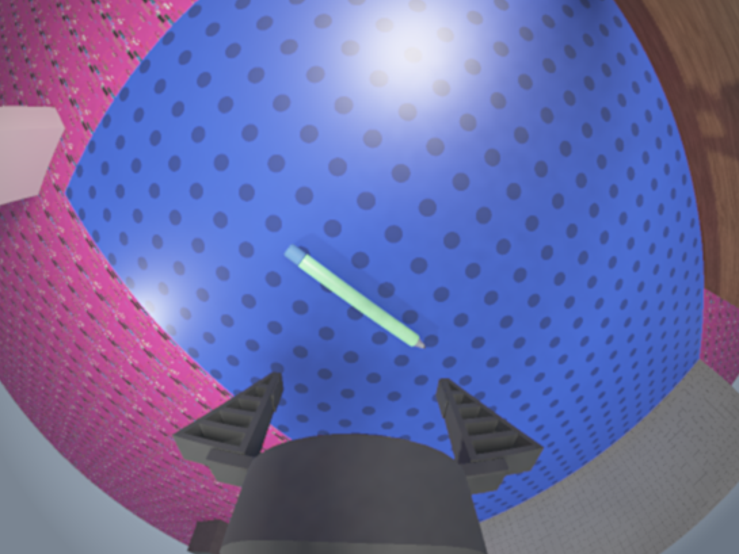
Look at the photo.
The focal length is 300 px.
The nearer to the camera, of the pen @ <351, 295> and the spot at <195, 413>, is the pen @ <351, 295>.
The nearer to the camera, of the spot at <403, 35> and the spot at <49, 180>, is the spot at <403, 35>.
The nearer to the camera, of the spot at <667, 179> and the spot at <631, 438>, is the spot at <667, 179>.
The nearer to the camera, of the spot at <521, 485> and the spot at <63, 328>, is the spot at <521, 485>.
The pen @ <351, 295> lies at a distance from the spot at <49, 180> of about 64.1 inches.
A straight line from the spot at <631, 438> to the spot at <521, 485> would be 8.7 inches long.
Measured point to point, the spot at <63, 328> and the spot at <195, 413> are 37.9 inches apart.
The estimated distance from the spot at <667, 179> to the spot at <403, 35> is 11.3 inches.
